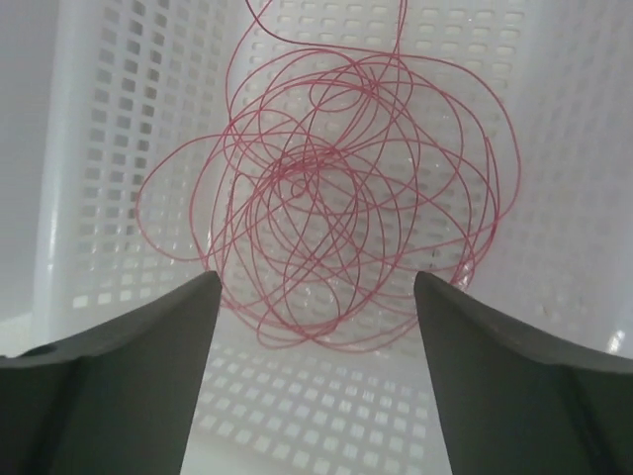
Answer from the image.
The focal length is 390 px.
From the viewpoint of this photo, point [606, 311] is 13.1 cm away.
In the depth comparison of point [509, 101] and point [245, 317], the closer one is point [509, 101].
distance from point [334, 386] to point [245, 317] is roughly 8.5 cm
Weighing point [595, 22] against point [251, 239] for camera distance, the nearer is point [595, 22].
